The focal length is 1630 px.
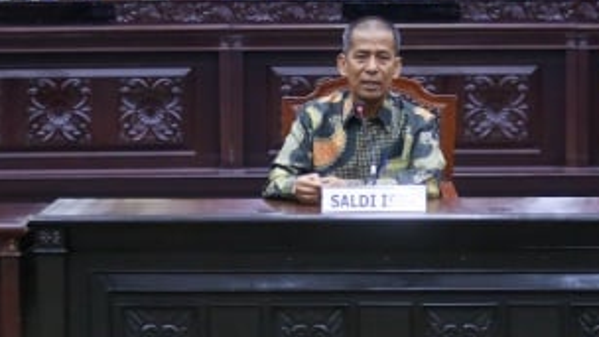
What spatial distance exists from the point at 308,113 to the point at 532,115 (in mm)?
2647

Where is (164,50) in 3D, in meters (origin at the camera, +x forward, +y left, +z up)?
(7.10, 0.58, 0.51)

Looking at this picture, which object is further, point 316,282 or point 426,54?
point 426,54

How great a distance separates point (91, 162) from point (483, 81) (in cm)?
174

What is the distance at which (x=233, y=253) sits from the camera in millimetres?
4011

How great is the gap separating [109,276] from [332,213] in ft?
1.87

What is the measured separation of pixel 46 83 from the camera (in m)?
7.15

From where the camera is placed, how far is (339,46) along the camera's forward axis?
276 inches

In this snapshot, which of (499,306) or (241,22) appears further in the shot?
(241,22)

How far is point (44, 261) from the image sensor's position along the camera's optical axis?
4.01m

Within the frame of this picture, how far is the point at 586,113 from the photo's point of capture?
696cm

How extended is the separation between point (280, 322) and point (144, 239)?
391 mm

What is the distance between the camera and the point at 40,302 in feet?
13.1

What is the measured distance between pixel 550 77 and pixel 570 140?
0.95 ft

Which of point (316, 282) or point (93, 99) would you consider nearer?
point (316, 282)

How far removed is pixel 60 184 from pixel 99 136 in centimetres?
27

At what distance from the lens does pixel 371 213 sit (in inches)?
157

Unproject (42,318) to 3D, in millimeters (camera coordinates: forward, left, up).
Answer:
(3999, 626, -365)

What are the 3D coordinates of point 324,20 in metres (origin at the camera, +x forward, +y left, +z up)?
(7.04, -0.11, 0.64)

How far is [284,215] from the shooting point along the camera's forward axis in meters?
3.99

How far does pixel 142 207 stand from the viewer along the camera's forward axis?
13.7 ft
